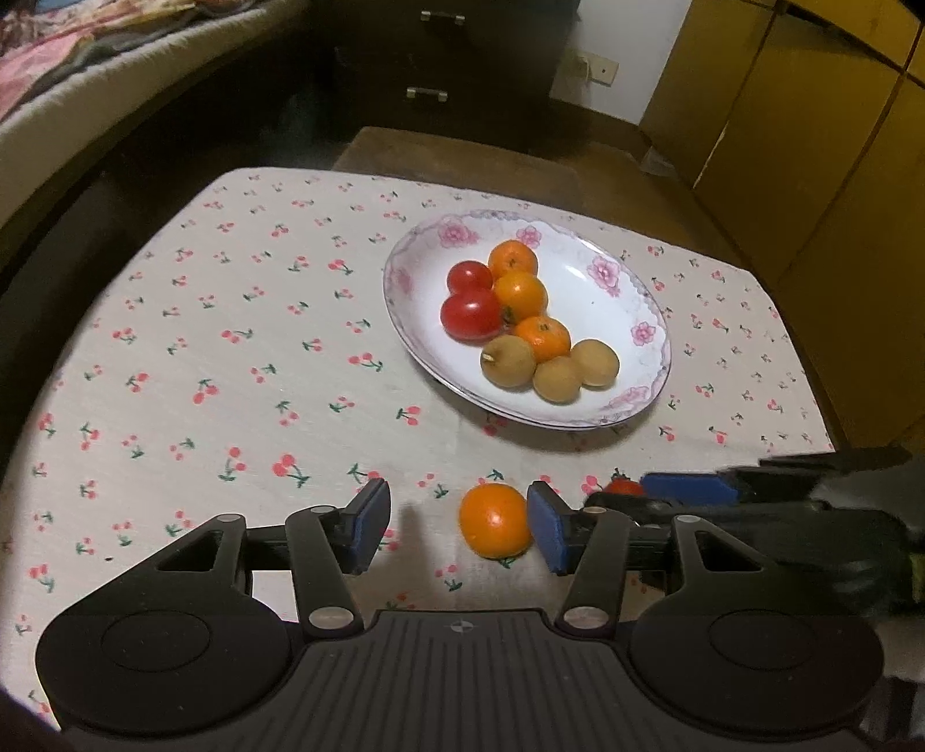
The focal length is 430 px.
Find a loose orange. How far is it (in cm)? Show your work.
Position in the image: (495, 519)
Edges: (487, 482), (500, 559)
Size in the image = √((500 − 487)² + (559 − 482)²) = 78 px
Actual size ≈ 3.5 cm
Distance from the camera = focal length × actual size / size in the image = 430 × 3.5 / 78 = 19.3 cm
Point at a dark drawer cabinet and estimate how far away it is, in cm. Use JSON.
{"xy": [439, 58], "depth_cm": 75.7}
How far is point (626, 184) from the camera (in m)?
1.130
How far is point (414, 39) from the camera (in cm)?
71.2
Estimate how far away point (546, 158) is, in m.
1.093
